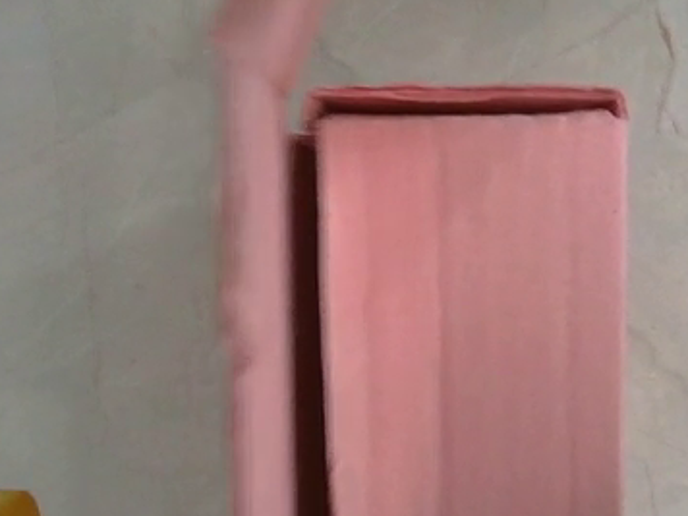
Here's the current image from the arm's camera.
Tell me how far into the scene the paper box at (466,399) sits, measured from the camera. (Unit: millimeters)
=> 93 millimeters
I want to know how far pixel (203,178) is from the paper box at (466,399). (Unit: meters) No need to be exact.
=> 0.13 meters
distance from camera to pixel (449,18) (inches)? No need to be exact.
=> 8 inches
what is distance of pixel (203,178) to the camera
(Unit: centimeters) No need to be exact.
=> 21 centimeters
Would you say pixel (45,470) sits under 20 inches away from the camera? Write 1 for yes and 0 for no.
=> 1
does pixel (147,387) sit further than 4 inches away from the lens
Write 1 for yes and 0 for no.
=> 1
